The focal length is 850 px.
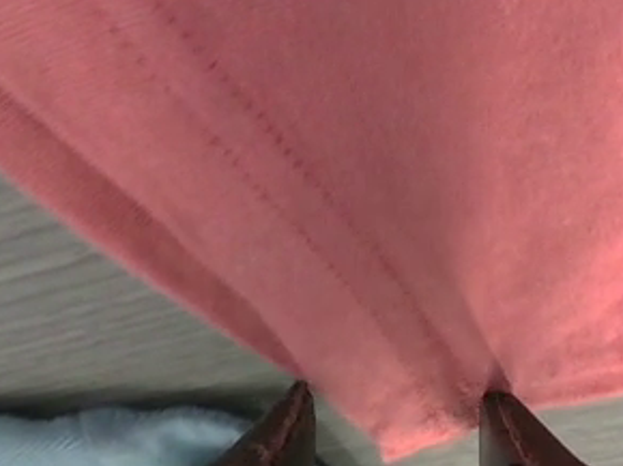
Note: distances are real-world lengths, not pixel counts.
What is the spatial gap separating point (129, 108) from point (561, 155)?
5.2 centimetres

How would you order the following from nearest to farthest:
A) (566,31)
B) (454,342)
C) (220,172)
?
(566,31), (220,172), (454,342)

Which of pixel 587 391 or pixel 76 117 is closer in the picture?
pixel 76 117

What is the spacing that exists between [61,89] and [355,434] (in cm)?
8.8

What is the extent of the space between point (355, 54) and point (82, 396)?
0.303 ft

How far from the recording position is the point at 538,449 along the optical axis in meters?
0.106

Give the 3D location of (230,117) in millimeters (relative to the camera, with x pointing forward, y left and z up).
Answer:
(103, 9, 14)

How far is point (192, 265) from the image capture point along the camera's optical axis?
0.125 meters

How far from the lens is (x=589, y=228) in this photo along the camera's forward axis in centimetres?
11.0

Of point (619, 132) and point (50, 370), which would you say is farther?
point (50, 370)

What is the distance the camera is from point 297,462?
116 millimetres

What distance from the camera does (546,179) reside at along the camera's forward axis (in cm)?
10.5

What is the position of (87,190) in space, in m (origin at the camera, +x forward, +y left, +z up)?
(0.115, 0.029, 0.005)

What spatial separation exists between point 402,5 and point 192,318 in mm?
66

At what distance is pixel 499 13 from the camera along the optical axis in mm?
88

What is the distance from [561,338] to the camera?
129 millimetres

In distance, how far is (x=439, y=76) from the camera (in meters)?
0.095

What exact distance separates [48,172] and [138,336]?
1.44 inches

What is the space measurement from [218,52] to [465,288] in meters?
0.050

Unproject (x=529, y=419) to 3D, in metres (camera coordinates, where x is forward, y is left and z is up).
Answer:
(0.121, -0.032, -0.028)

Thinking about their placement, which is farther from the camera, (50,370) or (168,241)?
(50,370)

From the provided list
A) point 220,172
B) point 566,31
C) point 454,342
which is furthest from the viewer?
point 454,342

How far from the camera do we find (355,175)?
0.108m
